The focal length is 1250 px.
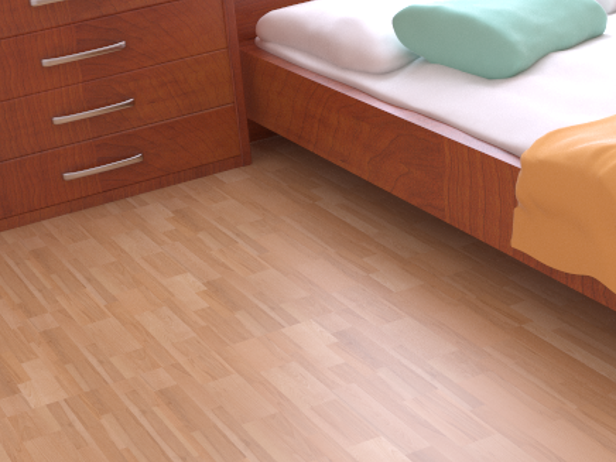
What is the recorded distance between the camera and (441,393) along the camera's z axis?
215cm

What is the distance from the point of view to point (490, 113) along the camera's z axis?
253cm

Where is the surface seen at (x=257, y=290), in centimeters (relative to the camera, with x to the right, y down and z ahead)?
(-10, 12, 260)

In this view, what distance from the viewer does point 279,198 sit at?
3.08 metres

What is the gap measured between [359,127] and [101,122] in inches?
26.7

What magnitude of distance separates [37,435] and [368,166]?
1053mm

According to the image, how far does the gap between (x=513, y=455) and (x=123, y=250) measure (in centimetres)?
121

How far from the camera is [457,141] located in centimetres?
249

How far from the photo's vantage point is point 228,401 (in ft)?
7.18

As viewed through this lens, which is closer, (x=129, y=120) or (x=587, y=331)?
(x=587, y=331)

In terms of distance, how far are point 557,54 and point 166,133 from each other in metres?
0.99

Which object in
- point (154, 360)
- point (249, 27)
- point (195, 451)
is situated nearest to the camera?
point (195, 451)

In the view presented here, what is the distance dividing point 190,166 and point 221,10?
40 centimetres

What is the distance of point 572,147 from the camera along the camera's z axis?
2.23 meters

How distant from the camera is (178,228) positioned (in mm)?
2961

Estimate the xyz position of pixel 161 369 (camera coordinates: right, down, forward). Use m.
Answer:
(-0.27, 0.26, 2.32)

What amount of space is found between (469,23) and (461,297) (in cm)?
63

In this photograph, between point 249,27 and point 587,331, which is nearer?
point 587,331

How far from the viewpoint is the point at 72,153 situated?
3.08m

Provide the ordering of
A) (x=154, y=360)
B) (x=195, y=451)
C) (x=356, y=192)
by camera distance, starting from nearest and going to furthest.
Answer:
(x=195, y=451)
(x=154, y=360)
(x=356, y=192)

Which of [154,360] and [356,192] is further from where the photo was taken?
[356,192]

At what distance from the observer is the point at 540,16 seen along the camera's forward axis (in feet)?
9.27

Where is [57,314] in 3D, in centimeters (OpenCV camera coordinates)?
(-52, 17, 258)
